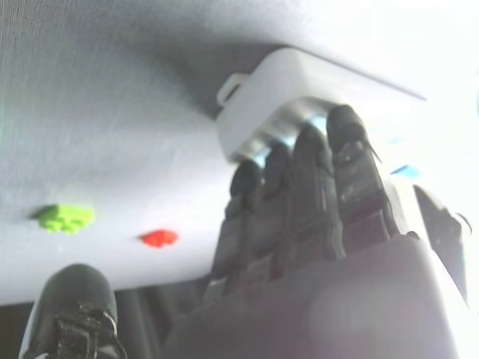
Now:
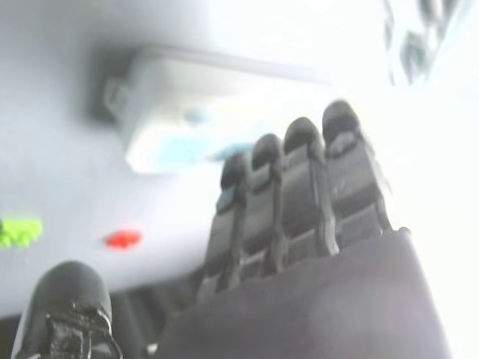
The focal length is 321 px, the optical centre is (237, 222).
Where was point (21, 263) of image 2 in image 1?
[54, 250]
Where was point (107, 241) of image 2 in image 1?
[144, 239]
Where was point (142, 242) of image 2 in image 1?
[176, 242]
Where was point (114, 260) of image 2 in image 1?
[139, 257]
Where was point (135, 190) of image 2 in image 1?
[194, 191]
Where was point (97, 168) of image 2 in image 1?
[173, 164]
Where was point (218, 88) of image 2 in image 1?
[345, 99]
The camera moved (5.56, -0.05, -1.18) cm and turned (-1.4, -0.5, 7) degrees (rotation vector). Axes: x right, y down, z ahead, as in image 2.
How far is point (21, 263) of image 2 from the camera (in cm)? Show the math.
Match in image 1: (54, 250)
Lens distortion: small
Without the rotation = (54, 250) rotated by (1.4, 0.5, -7) degrees = (62, 264)
Disparity in x = 62 - 21 = 41 px
Pixels from centre = 62 - 237 = -175 px
Depth = (focal length × move right - pixels from centre × move ahead) / disparity = (321 × 5.56 - (-175) × (-1.18)) / 41 = (1784.76 - 206.5) / 41 = 1578.26 / 41 = 38.5 cm
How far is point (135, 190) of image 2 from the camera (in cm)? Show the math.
Match in image 1: (194, 191)
Lens distortion: small
Without the rotation = (194, 191) rotated by (1.4, 0.5, -7) degrees = (193, 188)
Disparity in x = 193 - 135 = 58 px
Pixels from centre = 193 - 237 = -44 px
Depth = (focal length × move right - pixels from centre × move ahead) / disparity = (321 × 5.56 - (-44) × (-1.18)) / 58 = (1784.76 - 51.92) / 58 = 1732.84 / 58 = 29.9 cm
